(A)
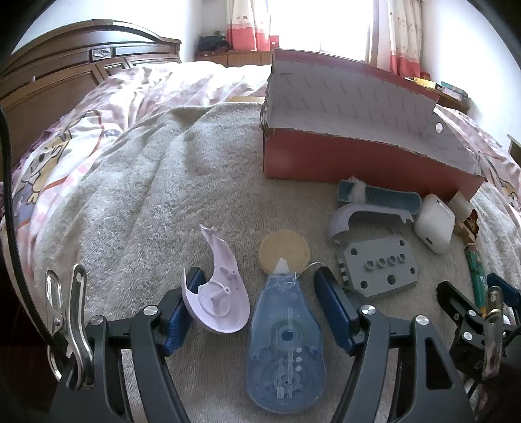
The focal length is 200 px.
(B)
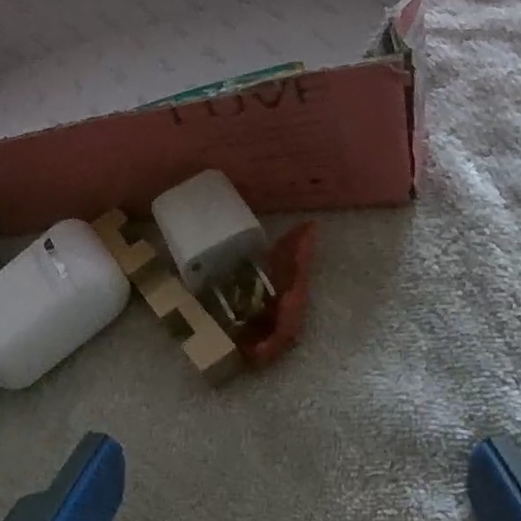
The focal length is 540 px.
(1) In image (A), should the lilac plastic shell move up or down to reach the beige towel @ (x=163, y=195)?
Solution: up
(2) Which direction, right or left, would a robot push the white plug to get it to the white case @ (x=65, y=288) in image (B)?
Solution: left
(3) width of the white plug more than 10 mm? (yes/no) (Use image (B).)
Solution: yes
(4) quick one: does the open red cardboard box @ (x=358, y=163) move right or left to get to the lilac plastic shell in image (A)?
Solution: left
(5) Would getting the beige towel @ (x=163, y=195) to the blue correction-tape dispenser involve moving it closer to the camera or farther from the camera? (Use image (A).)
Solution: closer
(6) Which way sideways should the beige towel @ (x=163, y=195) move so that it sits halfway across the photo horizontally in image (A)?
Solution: right
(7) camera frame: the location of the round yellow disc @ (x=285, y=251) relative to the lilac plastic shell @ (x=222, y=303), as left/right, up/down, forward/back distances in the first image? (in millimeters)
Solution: 34 mm right; 24 mm up; 22 mm forward
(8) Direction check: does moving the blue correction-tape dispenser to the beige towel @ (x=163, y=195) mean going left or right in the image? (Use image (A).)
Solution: left
